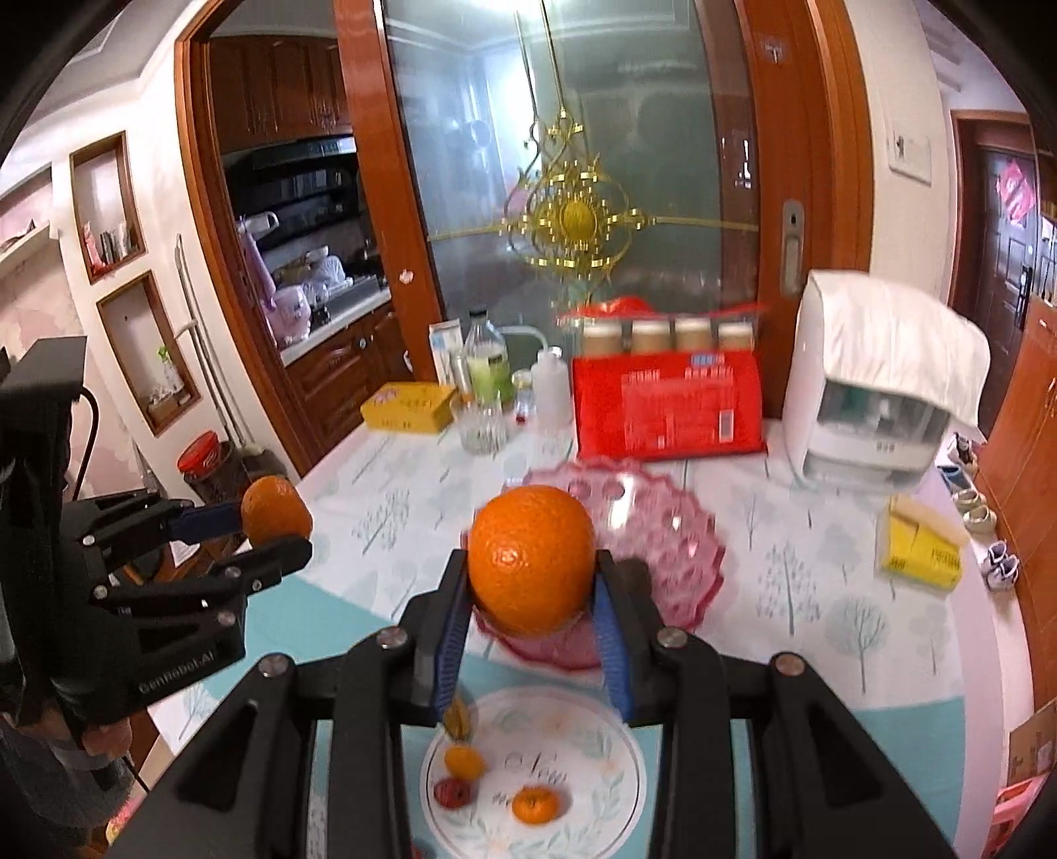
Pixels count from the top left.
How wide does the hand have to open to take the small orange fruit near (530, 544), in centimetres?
Something like 3.6 centimeters.
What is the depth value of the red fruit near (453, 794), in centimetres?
The red fruit near (453, 794) sits about 25.0 centimeters away.
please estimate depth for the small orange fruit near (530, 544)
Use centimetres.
It's 10.6 centimeters away.
